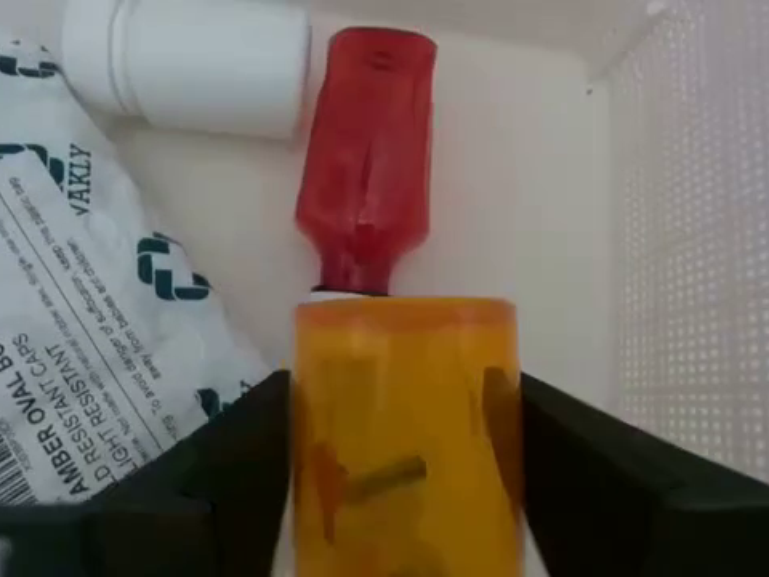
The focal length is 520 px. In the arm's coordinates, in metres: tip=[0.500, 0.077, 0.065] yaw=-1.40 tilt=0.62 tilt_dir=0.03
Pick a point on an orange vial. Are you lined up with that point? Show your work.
Orange vial: pixel (404, 433)
Spot straight below the gripper: (388, 384)
Offset right in the image ~ -0.003 m
Offset up in the image ~ -0.011 m
Image right, in the arm's axes = (cos(yaw), sin(yaw)) = (cos(-1.40), sin(-1.40)) = (0.170, -0.985)
Image up, in the arm's axes = (-sin(yaw), cos(yaw)) = (0.985, 0.170)
Move = offset right * image right + offset up * image up = -0.003 * (0.170, -0.985) + (-0.011) * (0.985, 0.170) = (-0.011, 0.001) m
New position = tip + move = (0.500, 0.077) + (-0.011, 0.001) = (0.489, 0.078) m
Length of the move = sqrt((-0.011)**2 + 0.001**2) = 0.011 m
Lined up (within 0.02 m)? 0.011 < 0.02, so yes
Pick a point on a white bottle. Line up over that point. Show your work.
White bottle: pixel (185, 63)
Spot straight below the gripper: (388, 384)
Offset right in the image ~ -0.054 m
Offset up in the image ~ 0.095 m
Image right, in the arm's axes = (cos(yaw), sin(yaw)) = (cos(-1.40), sin(-1.40)) = (0.170, -0.985)
Image up, in the arm's axes = (-sin(yaw), cos(yaw)) = (0.985, 0.170)
Move = offset right * image right + offset up * image up = -0.054 * (0.170, -0.985) + 0.095 * (0.985, 0.170) = (0.084, 0.069) m
New position = tip + move = (0.500, 0.077) + (0.084, 0.069) = (0.584, 0.146) m
Length of the move = sqrt(0.084**2 + 0.069**2) = 0.109 m
Already lined up (within 0.02 m)? 0.109 >= 0.02, so no
